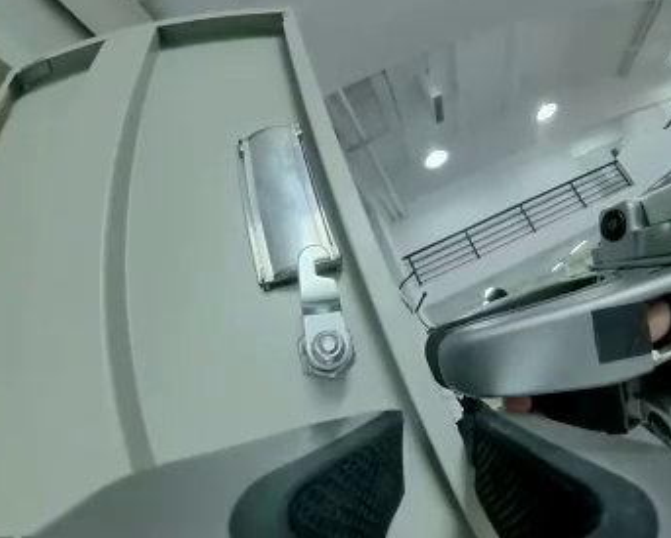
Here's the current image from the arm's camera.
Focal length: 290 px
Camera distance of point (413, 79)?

4.10 metres.

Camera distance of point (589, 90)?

4.42 metres.

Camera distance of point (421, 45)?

1.04 metres.

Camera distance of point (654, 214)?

0.09 metres.

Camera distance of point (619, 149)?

4.82 metres.

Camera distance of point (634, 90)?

4.13 metres.

